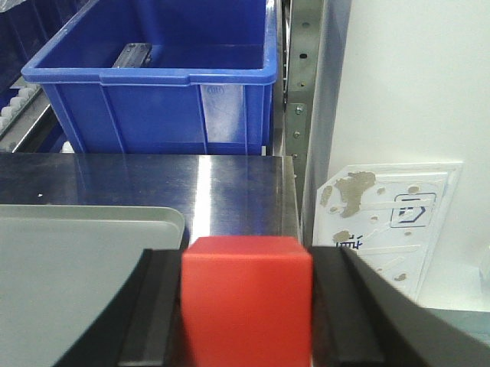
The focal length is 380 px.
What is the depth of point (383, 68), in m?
0.724
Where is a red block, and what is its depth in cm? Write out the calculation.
Position in the image: (246, 287)
Endpoints: (181, 301), (311, 301)
Size in the image = 311 - 181 = 130 px
Actual size ≈ 3.2 cm
Depth = focal length × actual size / size in the image = 380 × 3.2 / 130 = 9.4 cm
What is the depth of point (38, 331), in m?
0.354
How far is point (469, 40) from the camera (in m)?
0.688
